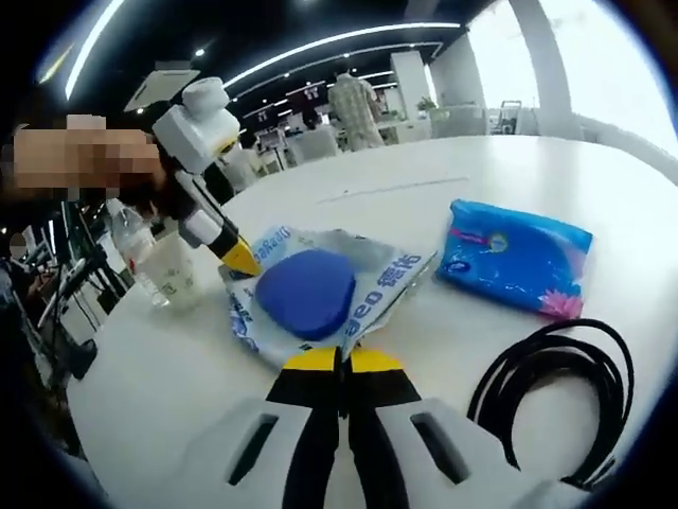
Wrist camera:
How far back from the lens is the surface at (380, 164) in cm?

56.1cm.

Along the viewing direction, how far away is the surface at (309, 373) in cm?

8.1cm.

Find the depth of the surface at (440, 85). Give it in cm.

372.2cm.

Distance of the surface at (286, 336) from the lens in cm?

14.7cm.

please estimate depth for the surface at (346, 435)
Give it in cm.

8.9cm.

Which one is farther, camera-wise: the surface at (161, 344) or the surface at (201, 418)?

The surface at (161, 344).

